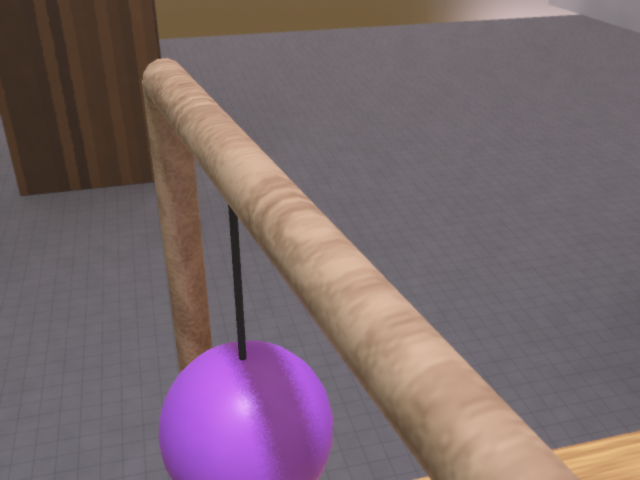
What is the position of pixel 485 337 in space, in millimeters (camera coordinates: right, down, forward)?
(439, 258, 1815)

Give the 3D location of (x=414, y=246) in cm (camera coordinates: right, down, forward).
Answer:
(30.5, 2.1, 221.3)

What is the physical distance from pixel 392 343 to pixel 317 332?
5.714ft

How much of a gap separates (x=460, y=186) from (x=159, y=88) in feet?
8.055

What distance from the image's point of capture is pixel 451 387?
0.094 m

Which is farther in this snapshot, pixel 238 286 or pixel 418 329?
pixel 238 286

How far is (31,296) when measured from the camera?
77.27 inches

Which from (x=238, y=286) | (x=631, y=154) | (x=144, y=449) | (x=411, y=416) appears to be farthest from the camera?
(x=631, y=154)

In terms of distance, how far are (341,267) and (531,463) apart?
0.048 m

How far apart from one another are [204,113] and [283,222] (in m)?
0.063

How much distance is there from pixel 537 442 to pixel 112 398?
5.403 feet

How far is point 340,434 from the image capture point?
1.519m

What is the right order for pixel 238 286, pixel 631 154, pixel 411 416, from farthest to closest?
pixel 631 154, pixel 238 286, pixel 411 416

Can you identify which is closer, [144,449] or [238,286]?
[238,286]

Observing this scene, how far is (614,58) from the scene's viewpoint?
4091 millimetres

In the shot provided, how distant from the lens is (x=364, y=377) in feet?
0.346

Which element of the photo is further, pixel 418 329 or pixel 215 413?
pixel 215 413

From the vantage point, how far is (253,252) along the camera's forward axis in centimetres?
217.6

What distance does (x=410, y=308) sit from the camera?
0.111 metres

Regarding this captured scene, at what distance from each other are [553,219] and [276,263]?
2385 mm

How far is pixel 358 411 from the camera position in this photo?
1.580 meters

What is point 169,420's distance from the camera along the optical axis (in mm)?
209

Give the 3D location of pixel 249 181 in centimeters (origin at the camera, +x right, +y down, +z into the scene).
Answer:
(-1.6, -1.3, 15.1)
